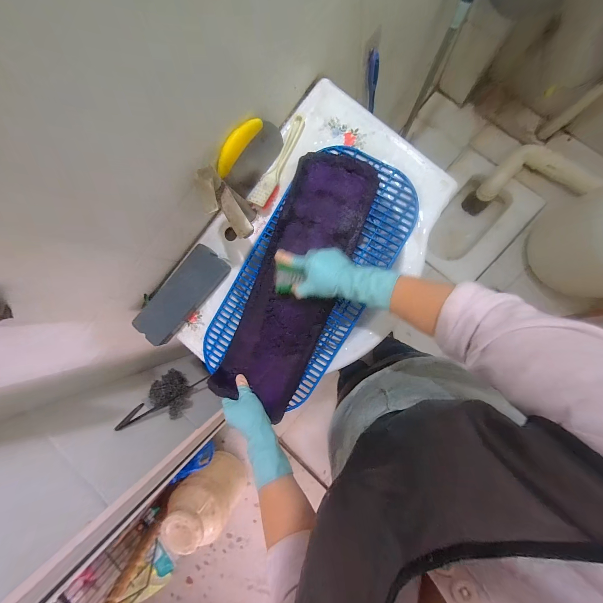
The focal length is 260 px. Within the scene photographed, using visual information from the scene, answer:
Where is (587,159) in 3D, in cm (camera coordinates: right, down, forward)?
(128.2, -63.7, 116.9)

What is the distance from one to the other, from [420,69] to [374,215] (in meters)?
0.715

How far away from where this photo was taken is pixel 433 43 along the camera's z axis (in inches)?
31.12

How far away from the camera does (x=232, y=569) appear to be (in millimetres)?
1443

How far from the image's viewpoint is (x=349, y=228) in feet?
1.656

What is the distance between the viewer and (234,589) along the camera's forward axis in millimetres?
1437

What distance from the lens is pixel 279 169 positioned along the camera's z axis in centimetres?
53.1

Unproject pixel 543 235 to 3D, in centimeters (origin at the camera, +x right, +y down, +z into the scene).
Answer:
(102.6, -27.9, 110.6)

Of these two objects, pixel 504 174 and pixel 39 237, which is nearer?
pixel 39 237

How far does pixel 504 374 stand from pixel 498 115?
1529mm

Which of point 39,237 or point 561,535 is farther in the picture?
point 39,237

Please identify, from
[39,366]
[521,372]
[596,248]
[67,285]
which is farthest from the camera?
[596,248]

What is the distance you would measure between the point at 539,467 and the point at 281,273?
405 mm

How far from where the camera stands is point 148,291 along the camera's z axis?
0.574m

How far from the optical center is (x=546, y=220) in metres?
1.084

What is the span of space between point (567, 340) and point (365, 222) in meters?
0.371

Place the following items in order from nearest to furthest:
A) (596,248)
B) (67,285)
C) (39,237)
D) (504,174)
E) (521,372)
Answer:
(521,372) → (39,237) → (67,285) → (596,248) → (504,174)

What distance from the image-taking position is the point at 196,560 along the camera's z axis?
144.4 centimetres

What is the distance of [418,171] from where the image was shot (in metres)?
0.504

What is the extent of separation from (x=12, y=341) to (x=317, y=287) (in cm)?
51.3

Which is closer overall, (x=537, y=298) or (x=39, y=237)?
(x=39, y=237)

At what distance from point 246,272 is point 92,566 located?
4.180 feet

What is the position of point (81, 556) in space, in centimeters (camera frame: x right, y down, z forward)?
(-42.9, 49.8, 50.9)
